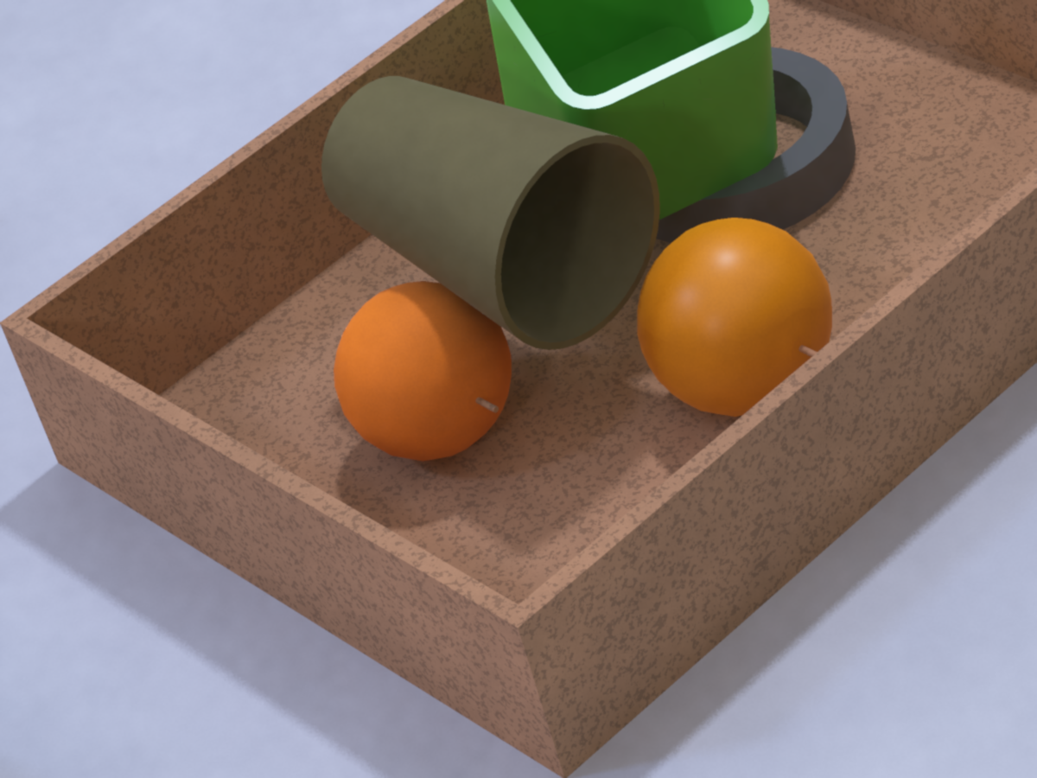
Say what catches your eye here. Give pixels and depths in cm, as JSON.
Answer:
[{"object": "cup", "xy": [471, 190], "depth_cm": 121.6}]

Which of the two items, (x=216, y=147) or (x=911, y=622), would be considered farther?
(x=216, y=147)

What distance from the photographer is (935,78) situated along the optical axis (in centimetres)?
140.5

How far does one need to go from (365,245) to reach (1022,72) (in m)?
0.286

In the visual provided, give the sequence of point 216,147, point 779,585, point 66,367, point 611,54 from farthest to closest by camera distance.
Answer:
1. point 216,147
2. point 611,54
3. point 66,367
4. point 779,585

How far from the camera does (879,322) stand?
3.872ft

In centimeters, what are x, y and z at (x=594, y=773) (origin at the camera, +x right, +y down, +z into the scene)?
(2.6, 13.3, 114.8)

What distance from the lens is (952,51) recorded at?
1.416 meters

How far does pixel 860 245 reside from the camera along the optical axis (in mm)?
1331

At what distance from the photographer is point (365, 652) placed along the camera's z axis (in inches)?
47.93

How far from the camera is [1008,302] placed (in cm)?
123.2

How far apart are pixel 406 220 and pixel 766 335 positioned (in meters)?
0.142

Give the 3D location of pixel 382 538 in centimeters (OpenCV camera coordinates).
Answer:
(-4.7, 5.2, 115.1)

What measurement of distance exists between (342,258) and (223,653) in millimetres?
228

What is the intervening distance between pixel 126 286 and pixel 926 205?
324mm

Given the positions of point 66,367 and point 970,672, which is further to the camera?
point 66,367

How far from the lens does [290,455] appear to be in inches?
51.59

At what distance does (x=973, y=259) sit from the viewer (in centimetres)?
120.6
